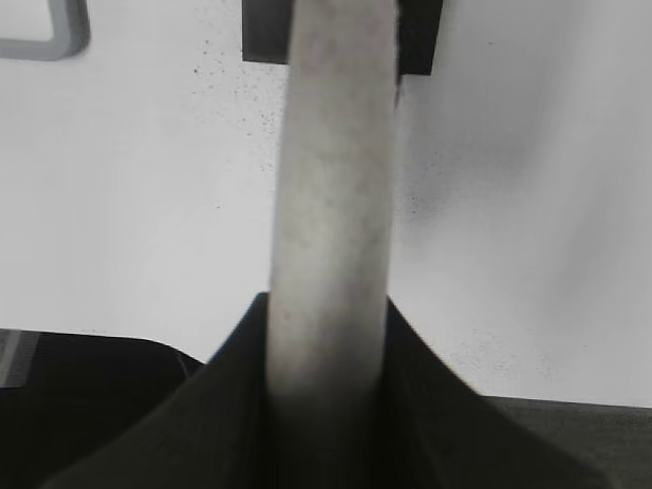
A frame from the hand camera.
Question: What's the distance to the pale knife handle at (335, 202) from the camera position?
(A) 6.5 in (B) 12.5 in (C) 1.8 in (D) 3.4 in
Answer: D

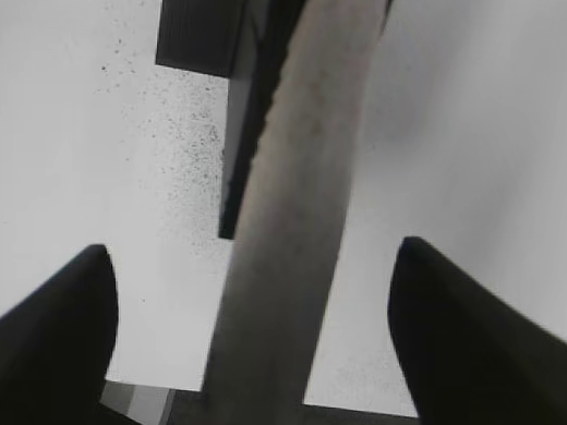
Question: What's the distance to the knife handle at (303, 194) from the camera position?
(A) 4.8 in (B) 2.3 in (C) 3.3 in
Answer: C

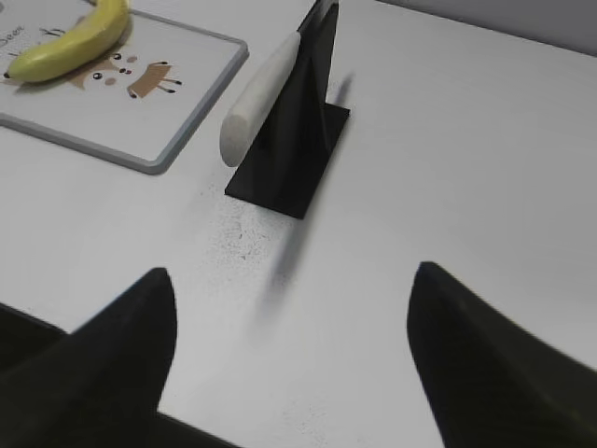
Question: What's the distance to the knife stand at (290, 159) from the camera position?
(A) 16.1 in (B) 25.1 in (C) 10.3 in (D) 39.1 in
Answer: A

